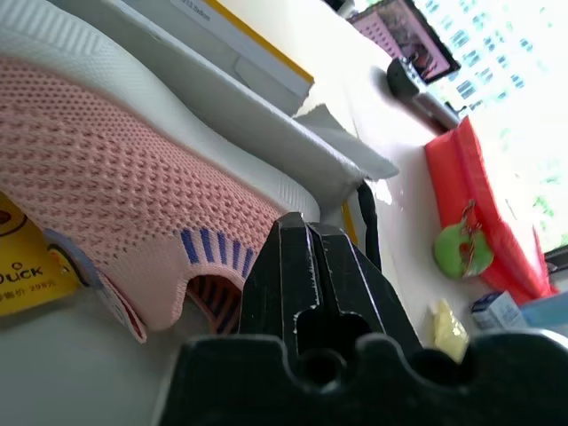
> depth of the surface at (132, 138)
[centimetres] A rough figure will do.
It's about 12 cm away.
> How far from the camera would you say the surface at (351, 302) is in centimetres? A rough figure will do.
Maybe 6 cm.
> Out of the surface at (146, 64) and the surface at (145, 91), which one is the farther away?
That would be the surface at (146, 64).
